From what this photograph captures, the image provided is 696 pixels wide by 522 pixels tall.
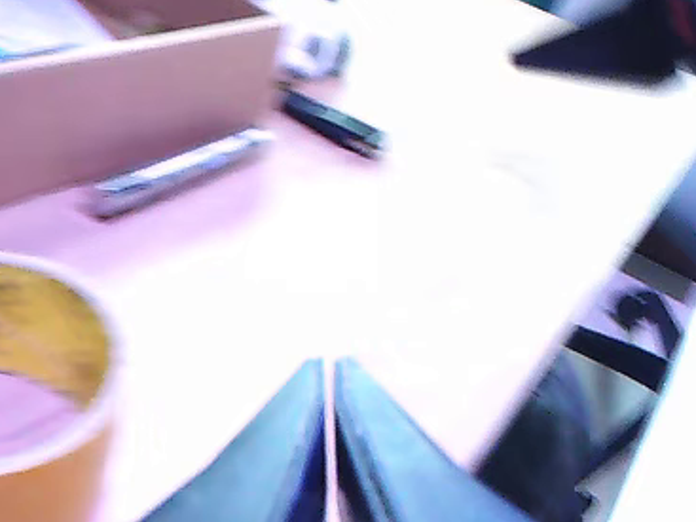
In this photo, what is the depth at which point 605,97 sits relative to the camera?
66.5 centimetres

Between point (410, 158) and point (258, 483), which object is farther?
point (410, 158)

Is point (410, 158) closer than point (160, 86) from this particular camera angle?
No

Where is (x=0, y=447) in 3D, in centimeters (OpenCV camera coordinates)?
(-10.9, 5.8, 27.0)

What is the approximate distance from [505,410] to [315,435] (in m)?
0.253

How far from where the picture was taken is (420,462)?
0.098m

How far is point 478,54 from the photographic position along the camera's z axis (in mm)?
665

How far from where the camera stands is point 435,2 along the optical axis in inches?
28.97

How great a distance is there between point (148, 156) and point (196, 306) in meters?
0.103

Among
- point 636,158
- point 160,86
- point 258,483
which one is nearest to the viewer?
point 258,483

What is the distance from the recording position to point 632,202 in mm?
531

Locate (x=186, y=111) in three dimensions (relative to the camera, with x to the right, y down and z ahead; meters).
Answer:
(-0.079, -0.074, 0.415)

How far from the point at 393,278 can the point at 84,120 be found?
0.156 metres

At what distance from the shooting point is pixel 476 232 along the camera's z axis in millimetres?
453

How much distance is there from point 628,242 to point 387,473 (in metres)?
0.424

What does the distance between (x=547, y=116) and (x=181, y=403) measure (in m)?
0.388

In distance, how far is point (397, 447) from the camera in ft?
0.335

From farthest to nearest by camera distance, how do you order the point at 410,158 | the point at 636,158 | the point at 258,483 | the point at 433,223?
1. the point at 636,158
2. the point at 410,158
3. the point at 433,223
4. the point at 258,483

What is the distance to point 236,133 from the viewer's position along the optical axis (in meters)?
0.444

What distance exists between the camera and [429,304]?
0.392 m

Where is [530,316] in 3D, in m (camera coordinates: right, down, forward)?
(0.085, 0.025, 0.407)

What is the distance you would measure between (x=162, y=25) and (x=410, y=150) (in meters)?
0.169

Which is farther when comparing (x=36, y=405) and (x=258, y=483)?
(x=36, y=405)
